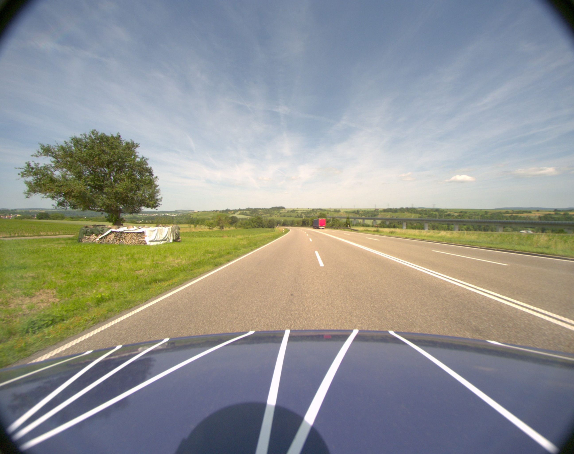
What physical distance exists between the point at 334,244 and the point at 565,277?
451 inches

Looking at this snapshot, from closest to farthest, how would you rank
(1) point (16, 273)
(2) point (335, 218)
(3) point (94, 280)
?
(3) point (94, 280), (1) point (16, 273), (2) point (335, 218)

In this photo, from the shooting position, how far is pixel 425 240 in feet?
57.9

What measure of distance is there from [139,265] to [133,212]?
18880mm

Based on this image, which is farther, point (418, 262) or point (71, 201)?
point (71, 201)

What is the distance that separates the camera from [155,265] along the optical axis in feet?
29.8

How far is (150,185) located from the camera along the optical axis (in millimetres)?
22930

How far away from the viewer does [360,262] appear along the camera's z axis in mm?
8735

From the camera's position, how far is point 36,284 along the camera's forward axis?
6.25m

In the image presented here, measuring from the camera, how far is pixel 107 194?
21.3 m

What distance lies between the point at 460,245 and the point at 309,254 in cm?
1070

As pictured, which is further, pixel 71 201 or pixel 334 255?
pixel 71 201

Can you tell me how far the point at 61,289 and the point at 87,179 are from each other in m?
20.2

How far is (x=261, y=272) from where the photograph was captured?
24.0 feet

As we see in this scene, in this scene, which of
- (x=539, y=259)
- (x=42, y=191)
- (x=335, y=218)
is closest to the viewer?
(x=539, y=259)

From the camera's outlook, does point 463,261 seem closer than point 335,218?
Yes

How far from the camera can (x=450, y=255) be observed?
10.2 meters

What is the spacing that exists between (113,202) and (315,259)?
23.4 meters

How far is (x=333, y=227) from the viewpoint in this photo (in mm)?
67233

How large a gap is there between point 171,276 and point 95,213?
18930mm

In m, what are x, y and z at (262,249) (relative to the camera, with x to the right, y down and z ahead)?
(-1.84, 1.47, 14.36)

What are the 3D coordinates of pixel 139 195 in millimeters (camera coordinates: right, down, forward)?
(-15943, -3641, 21605)

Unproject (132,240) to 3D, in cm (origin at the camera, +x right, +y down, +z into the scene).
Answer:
(-1323, 96, 1719)
